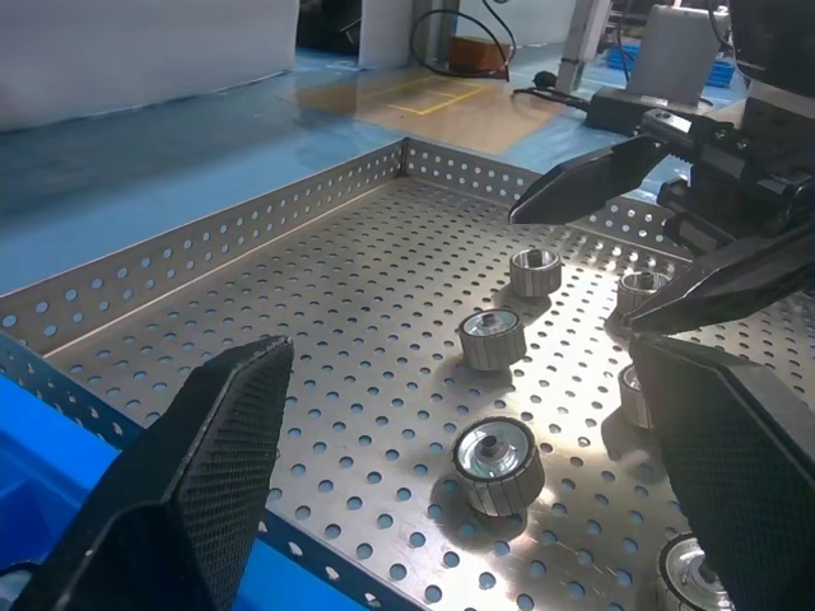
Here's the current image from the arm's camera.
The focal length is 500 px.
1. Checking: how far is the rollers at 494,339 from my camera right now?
26.0 cm
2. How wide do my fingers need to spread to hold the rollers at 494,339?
3.3 cm
